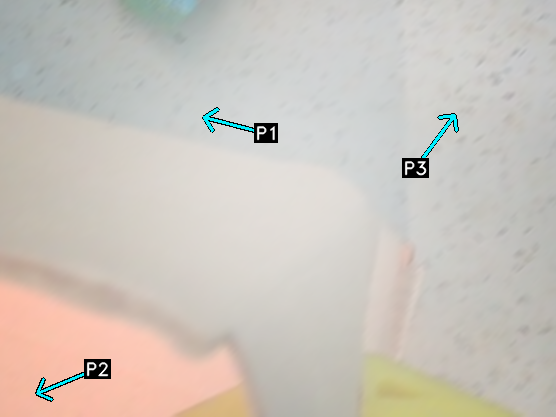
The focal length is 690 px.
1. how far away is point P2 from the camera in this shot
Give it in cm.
around 18.0 centimetres
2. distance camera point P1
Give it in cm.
around 23.1 centimetres
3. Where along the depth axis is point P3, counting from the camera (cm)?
around 21.6 centimetres
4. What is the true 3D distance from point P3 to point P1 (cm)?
around 8.2 centimetres
